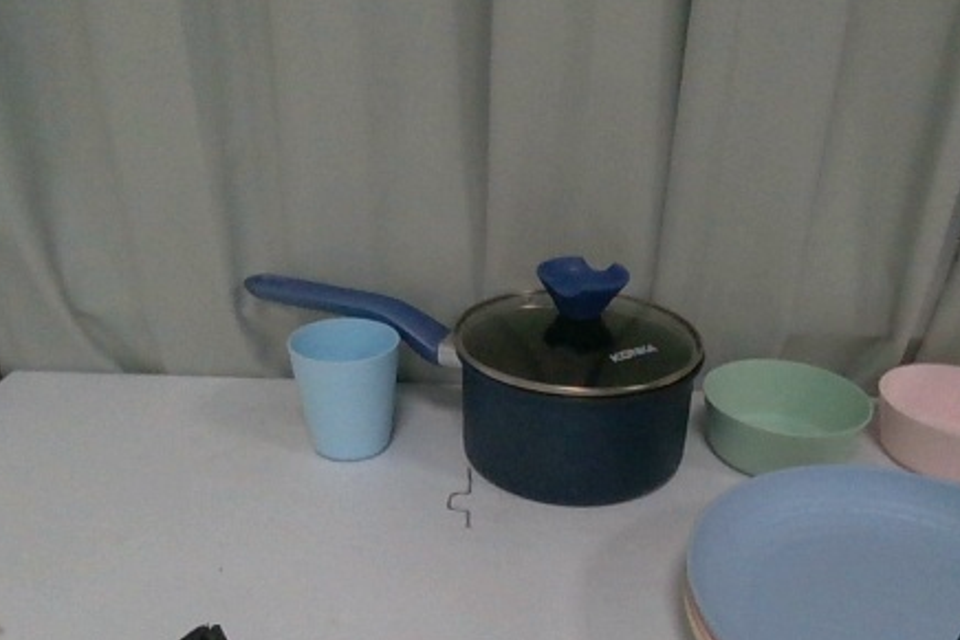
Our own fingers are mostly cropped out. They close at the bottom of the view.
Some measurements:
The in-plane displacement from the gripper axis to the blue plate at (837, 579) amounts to 191 mm right and 248 mm down.
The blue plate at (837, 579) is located 450 mm from the end effector's fingertips.
